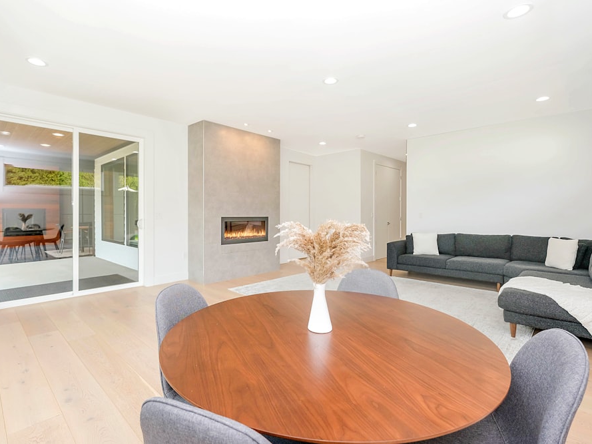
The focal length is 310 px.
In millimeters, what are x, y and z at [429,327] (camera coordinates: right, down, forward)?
(527, 418, 1238)

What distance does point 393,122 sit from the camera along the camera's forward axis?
4834 millimetres

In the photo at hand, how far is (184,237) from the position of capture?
496 cm

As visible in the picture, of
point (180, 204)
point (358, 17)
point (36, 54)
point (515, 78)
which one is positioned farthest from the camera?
point (180, 204)

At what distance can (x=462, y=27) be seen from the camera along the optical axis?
2411 mm

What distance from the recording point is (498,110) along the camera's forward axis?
14.3 ft

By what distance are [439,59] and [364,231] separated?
99.7 inches

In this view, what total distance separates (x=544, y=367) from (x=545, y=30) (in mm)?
2768

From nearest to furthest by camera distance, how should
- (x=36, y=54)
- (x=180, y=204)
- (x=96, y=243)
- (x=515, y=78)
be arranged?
(x=36, y=54)
(x=515, y=78)
(x=96, y=243)
(x=180, y=204)

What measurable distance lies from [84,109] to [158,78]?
1.48 meters

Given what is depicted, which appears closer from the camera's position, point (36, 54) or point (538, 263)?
point (36, 54)

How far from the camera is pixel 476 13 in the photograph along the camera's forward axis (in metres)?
2.25

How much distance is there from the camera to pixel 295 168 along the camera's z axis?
705 centimetres

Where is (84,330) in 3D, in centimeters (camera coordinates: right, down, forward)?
(-202, 104, 283)

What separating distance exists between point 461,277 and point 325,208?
3302 mm

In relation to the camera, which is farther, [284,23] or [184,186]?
[184,186]

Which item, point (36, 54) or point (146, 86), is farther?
point (146, 86)

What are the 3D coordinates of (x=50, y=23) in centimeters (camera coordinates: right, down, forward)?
(-188, -151, 225)

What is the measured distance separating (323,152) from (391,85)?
3.67m

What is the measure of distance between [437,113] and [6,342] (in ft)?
18.2

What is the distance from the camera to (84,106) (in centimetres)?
387

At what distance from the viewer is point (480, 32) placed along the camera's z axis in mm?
2475

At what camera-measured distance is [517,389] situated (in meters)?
1.00
